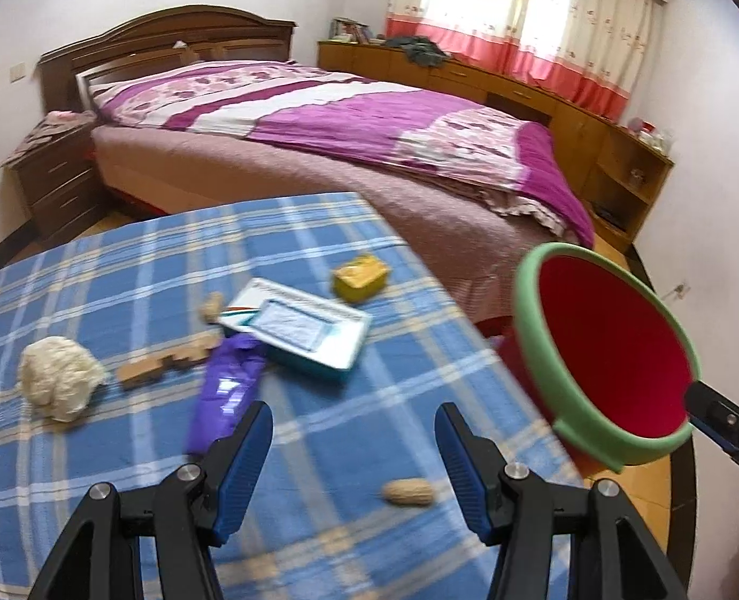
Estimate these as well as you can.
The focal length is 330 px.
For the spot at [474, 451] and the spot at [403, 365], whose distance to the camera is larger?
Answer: the spot at [403, 365]
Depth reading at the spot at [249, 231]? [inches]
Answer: ~11.8 inches
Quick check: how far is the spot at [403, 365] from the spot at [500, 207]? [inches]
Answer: ~21.0 inches
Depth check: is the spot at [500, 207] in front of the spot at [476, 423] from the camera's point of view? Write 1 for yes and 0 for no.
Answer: 0
